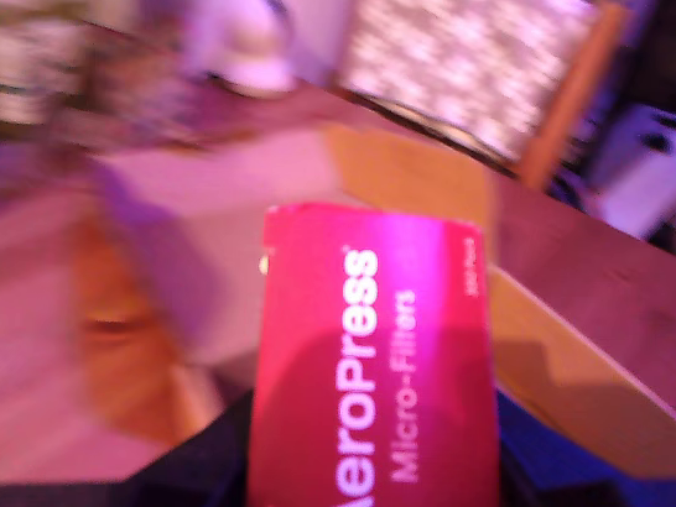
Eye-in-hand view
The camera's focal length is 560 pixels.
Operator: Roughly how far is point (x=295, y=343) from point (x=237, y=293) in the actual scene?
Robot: about 9.9 inches
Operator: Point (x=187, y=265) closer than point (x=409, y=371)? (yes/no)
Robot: no
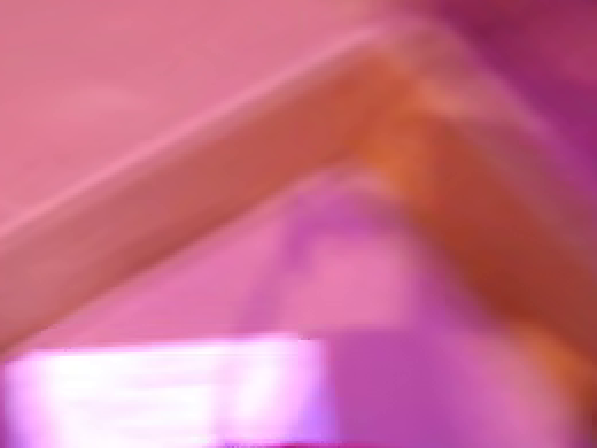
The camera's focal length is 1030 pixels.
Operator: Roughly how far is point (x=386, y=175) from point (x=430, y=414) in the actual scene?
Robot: about 3.0 inches
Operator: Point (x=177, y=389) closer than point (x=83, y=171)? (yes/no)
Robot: no
